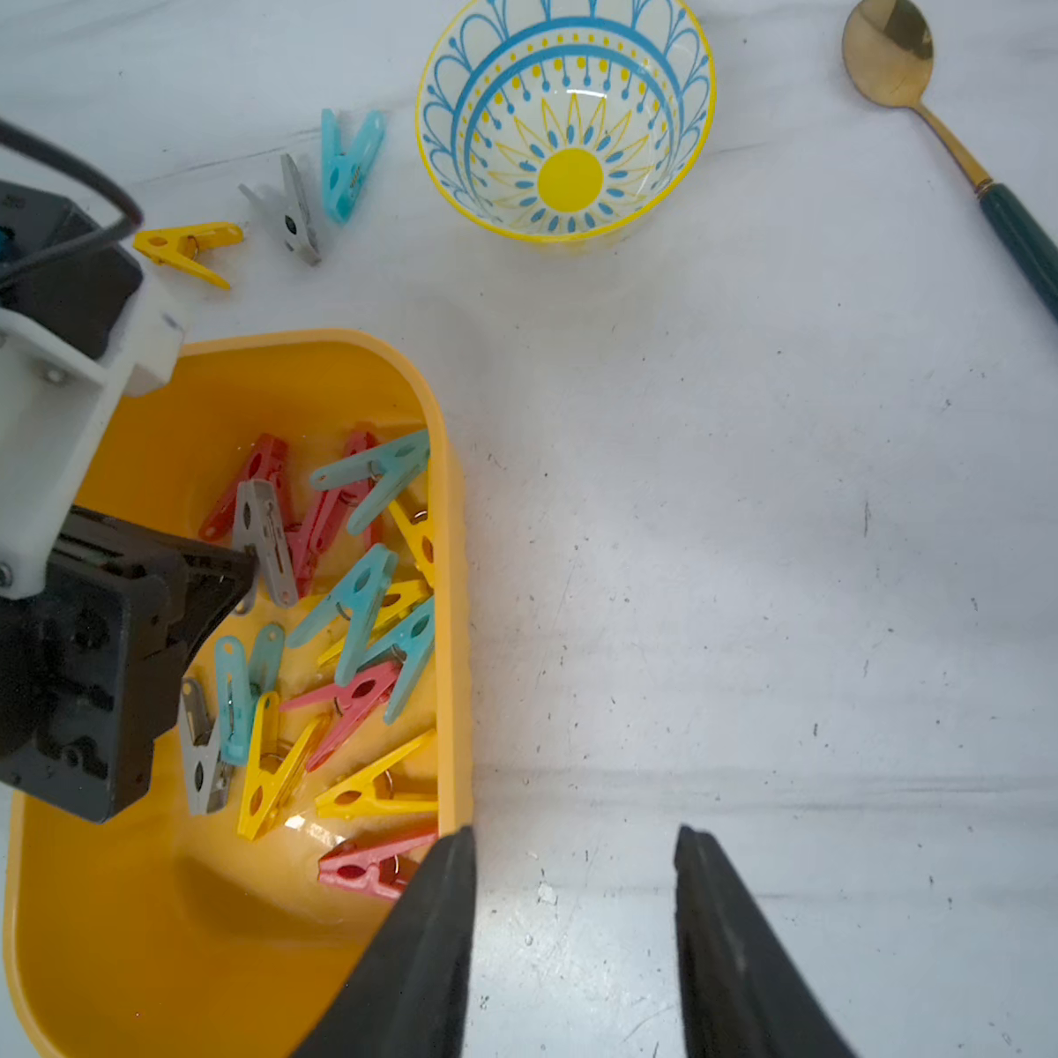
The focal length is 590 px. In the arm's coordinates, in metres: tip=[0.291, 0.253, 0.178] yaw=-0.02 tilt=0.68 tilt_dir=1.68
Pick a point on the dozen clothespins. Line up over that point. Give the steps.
Dozen clothespins: pixel (352, 604)
Where the gripper would land: (623, 741)
Error right in the image ≈ -0.112 m
Error up in the image ≈ 0.053 m
Image right, in the arm's axes = (cos(yaw), sin(yaw)) = (cos(-0.02), sin(-0.02)) = (1.000, -0.020)
Image up, in the arm's axes = (-sin(yaw), cos(yaw)) = (0.020, 1.000)
Move = error right × image right + error up × image up = -0.112 × (1.000, -0.020) + 0.053 × (0.020, 1.000) = (-0.111, 0.055) m
Goal = tip + move = (0.291, 0.253) + (-0.111, 0.055) = (0.180, 0.308) m
Distance to move = √((-0.111)² + 0.055²) = 0.124 m
Lined up before the move (within 0.02 m)? 0.124 ≥ 0.02, so no
